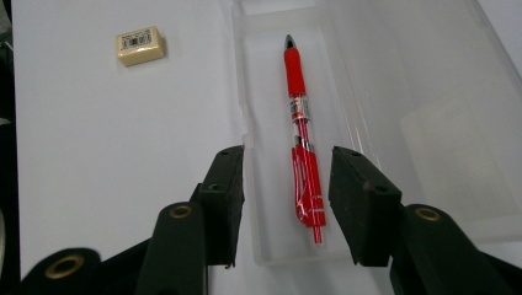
Would the rectangular barcode-labelled eraser mostly fit inside a crop of the image's left half?
yes
If you had to point to where the rectangular barcode-labelled eraser is, would you point left or right of centre?
left
